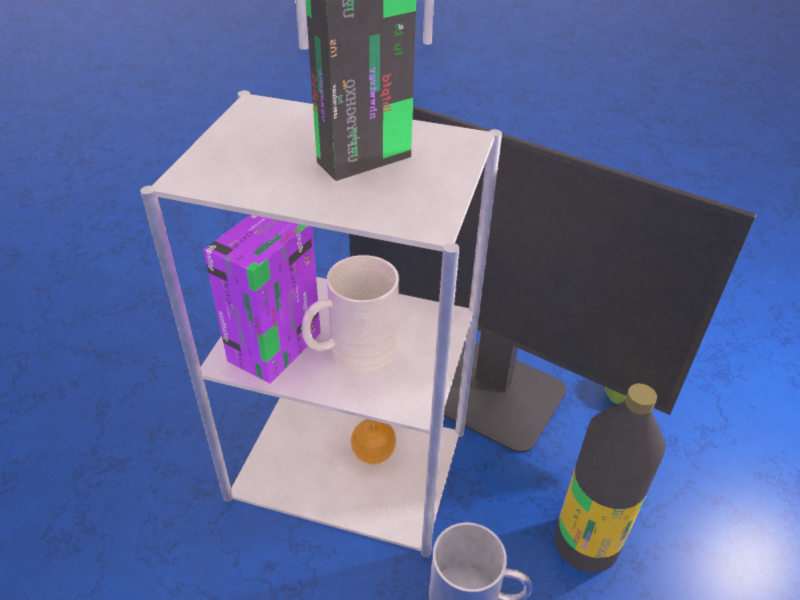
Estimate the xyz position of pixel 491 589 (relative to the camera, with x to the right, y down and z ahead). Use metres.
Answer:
(0.106, 0.334, 0.826)

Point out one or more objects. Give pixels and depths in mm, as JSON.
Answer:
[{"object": "mug", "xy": [359, 320], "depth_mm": 793}, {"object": "monitor", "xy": [575, 283], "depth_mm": 939}]

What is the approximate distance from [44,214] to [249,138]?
0.98 metres

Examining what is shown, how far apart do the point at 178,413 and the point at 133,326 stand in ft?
0.76

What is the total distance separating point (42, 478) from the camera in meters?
1.04

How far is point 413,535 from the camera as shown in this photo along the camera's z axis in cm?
97.6

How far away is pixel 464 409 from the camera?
106.2 cm

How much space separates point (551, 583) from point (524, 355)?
16.09 inches

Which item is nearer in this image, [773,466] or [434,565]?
[434,565]

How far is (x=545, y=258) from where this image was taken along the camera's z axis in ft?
3.09

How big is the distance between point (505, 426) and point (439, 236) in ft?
1.84

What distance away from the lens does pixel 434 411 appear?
0.75 m

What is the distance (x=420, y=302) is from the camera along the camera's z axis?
0.94 meters

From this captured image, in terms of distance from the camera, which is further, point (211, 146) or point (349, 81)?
point (211, 146)

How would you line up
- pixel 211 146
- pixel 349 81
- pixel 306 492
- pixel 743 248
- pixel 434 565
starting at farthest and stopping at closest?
pixel 743 248 → pixel 306 492 → pixel 434 565 → pixel 211 146 → pixel 349 81

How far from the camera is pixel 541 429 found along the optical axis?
1108 millimetres

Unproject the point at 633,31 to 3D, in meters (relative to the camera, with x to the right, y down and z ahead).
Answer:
(0.754, -0.867, 2.309)

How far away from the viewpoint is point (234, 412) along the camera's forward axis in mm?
1134
